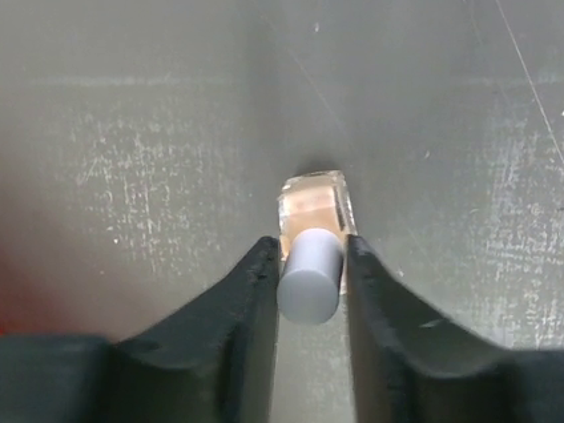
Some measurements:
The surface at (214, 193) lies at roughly 191 millimetres from the camera.
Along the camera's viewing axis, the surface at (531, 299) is 186 millimetres out.
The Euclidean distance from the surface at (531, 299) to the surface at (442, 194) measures 52 millimetres.
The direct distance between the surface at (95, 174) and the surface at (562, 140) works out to 166 millimetres.
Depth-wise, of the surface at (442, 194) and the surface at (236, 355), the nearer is the surface at (236, 355).
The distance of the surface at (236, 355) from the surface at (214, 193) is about 115 millimetres.
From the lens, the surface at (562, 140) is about 168 millimetres away.
